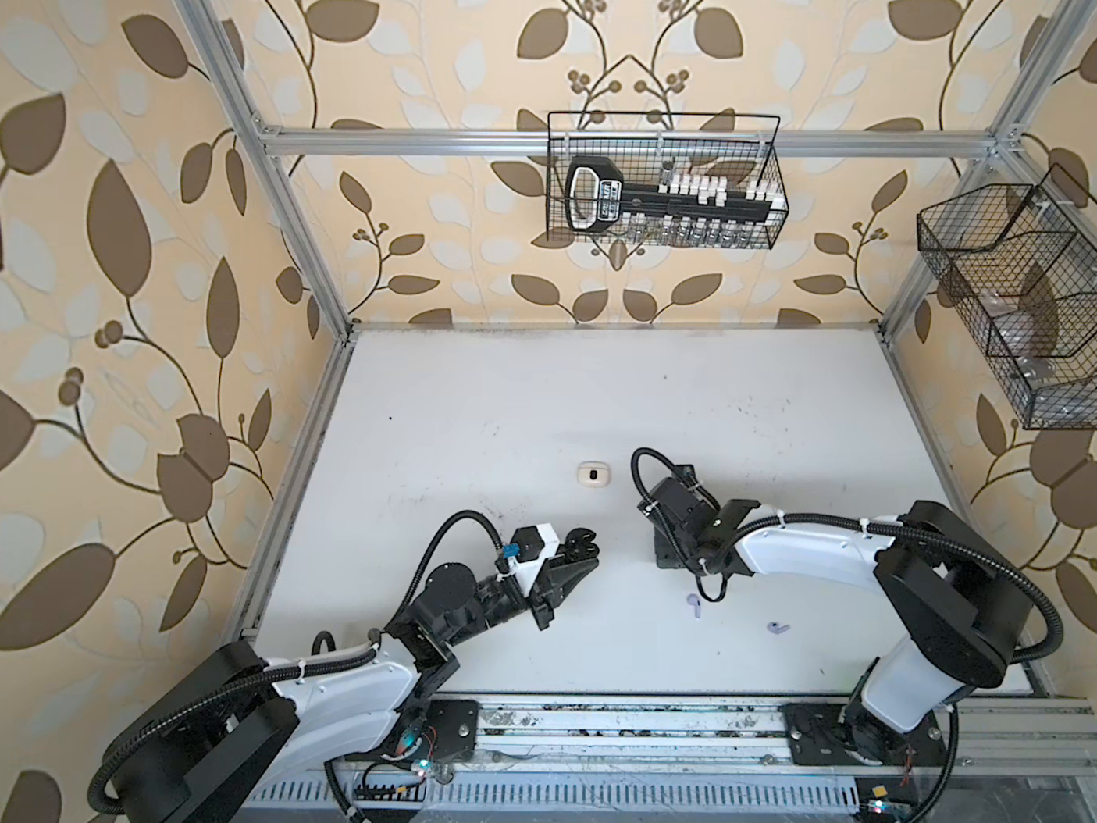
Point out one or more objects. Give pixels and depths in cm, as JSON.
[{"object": "black round charging case", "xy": [578, 546], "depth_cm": 73.6}, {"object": "black tool with white parts", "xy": [597, 200], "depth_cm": 85.6}]
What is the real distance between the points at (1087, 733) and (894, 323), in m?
0.746
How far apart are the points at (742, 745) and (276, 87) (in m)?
1.162
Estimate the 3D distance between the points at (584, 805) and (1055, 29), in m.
1.209
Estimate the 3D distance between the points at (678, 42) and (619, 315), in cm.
54.3
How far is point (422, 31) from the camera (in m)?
0.826
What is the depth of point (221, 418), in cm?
87.3
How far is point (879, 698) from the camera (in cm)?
61.9
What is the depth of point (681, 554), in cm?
70.9
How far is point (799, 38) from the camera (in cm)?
82.4
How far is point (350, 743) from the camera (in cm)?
57.7
